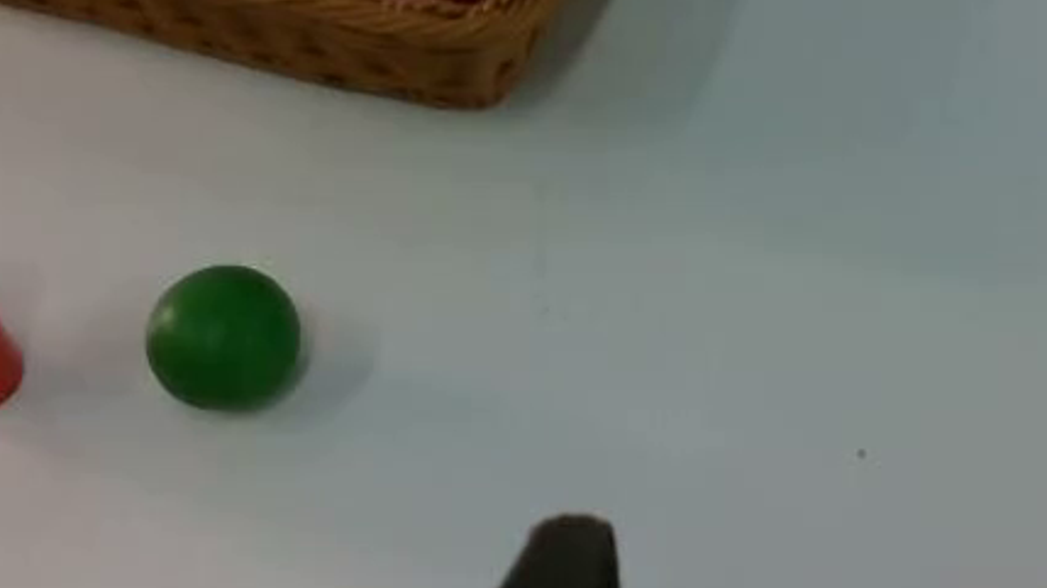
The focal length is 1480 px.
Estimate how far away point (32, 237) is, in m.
0.508
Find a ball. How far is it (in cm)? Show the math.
Location: (223, 345)
Opposite edges: (223, 267), (223, 408)
Span in the image = 408 - 267 = 141 px
Actual span ≈ 4.2 cm
Distance from the camera = focal length × actual span / span in the image = 1480 × 4.2 / 141 = 44.1 cm
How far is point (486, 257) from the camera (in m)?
0.502
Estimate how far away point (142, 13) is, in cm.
54.6
